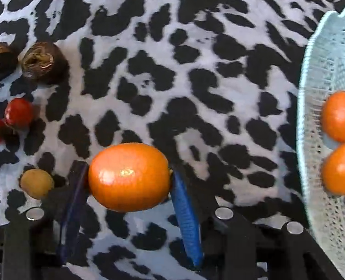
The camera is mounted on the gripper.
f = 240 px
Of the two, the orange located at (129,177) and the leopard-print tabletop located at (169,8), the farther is the leopard-print tabletop.
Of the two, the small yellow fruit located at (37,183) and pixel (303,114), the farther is the small yellow fruit located at (37,183).
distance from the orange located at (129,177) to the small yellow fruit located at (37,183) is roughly 10.3 cm
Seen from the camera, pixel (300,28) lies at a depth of 18.8 cm.
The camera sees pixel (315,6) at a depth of 19.1 cm.
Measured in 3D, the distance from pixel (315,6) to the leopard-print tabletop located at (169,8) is 15.5 cm.
